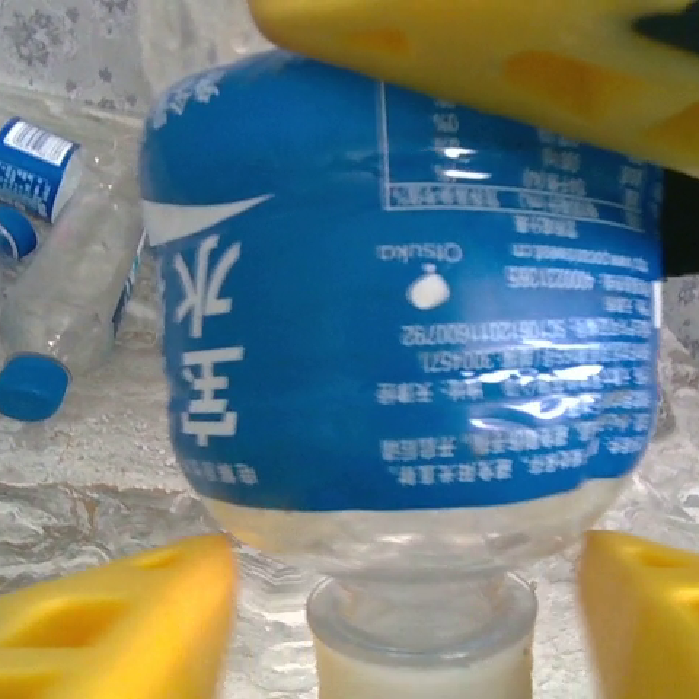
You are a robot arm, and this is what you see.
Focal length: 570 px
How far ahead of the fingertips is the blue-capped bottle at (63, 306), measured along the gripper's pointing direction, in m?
0.210m

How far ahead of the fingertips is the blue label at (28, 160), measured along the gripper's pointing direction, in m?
0.309m

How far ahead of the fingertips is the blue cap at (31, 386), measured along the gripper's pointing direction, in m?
0.169m

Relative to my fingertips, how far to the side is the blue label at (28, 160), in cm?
left by 24.1cm

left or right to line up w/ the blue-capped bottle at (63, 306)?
left

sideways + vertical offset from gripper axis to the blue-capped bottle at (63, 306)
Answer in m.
left by 0.180m, down by 0.037m

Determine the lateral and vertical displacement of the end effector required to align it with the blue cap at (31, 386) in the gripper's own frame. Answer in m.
left by 0.180m, down by 0.062m

